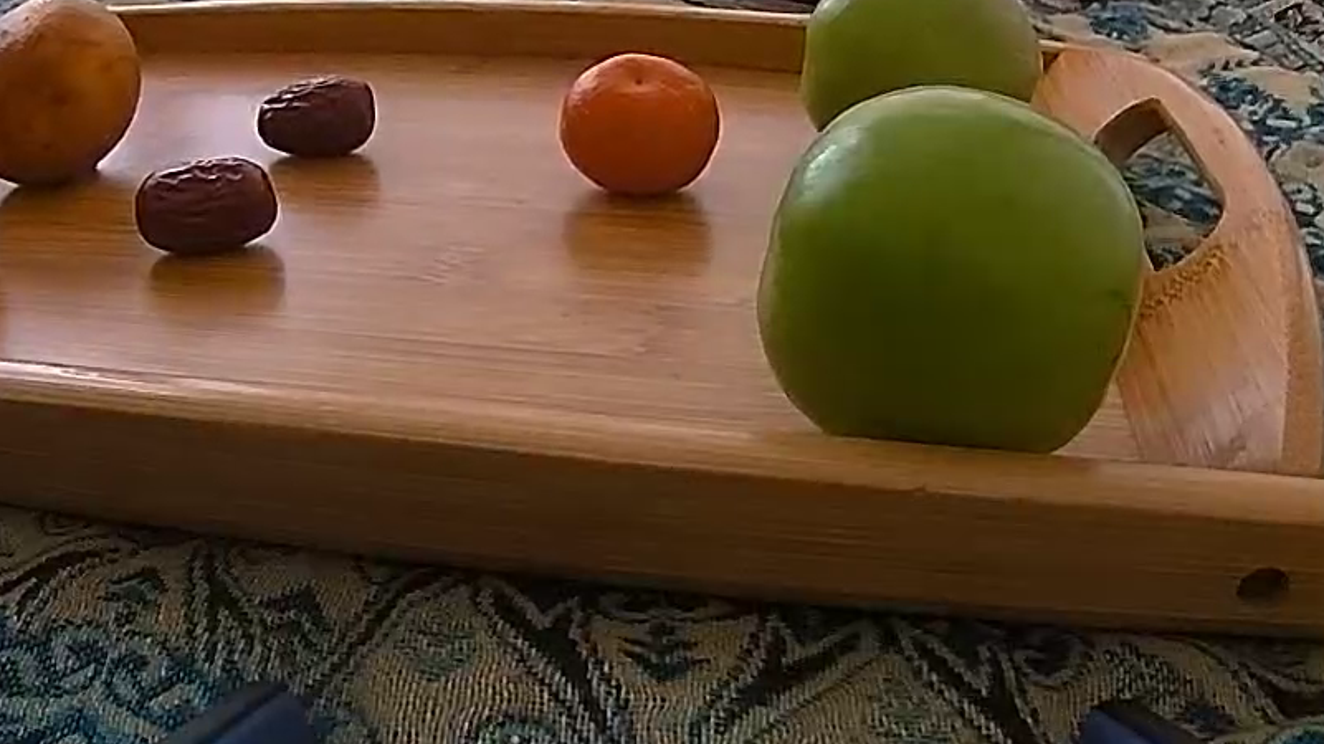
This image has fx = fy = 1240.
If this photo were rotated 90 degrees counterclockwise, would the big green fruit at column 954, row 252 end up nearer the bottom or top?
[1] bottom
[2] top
[2] top
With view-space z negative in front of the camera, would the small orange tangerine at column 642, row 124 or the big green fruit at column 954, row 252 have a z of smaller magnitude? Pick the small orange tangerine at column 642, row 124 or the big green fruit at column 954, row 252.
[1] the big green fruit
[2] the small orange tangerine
[1] the big green fruit
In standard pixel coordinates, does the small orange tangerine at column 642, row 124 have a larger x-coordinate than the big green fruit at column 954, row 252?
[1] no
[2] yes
[1] no
